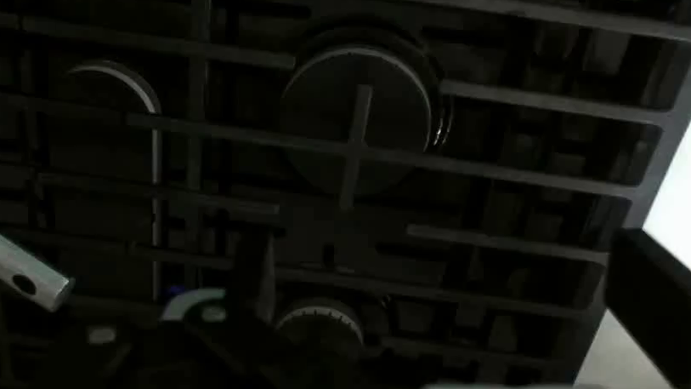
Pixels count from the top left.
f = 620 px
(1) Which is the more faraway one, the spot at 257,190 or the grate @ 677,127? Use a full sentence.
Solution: Comparing the grate @ 677,127 and the spot at 257,190, the more distant object is the spot at 257,190.
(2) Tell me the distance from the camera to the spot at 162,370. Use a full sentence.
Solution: In camera coordinates, the spot at 162,370 has a depth of 111 mm.
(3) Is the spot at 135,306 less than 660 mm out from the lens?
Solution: yes
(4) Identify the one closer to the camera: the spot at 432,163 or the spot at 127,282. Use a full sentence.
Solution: In the depth comparison of the spot at 432,163 and the spot at 127,282, the closer one is the spot at 432,163.
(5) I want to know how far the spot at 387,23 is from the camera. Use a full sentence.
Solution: The spot at 387,23 has a depth from the camera of 416 mm.
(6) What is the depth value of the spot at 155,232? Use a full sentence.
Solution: The distance between the lens and the spot at 155,232 is 452 mm.
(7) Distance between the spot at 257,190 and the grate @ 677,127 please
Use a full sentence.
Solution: The segment joining the spot at 257,190 and the grate @ 677,127 has a length of 282 mm.
